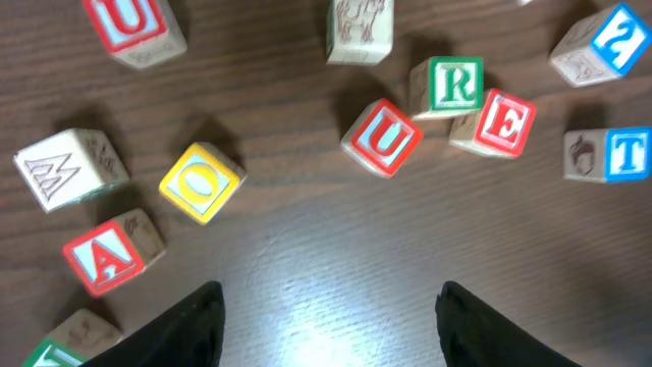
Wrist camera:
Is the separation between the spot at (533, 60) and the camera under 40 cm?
Yes
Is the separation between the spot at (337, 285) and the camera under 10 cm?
No
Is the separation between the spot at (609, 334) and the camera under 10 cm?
No
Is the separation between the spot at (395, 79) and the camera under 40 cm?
Yes
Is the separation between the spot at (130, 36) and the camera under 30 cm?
Yes
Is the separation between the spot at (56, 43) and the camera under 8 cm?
No
